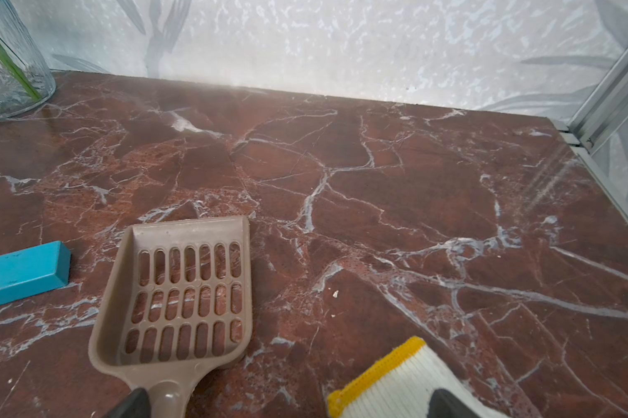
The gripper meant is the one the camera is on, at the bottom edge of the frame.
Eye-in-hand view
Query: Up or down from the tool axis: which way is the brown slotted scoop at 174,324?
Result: Down
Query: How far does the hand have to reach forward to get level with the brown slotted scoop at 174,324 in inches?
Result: ~3.0 in
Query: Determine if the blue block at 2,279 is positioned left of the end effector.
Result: Yes
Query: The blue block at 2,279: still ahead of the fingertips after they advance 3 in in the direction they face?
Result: Yes
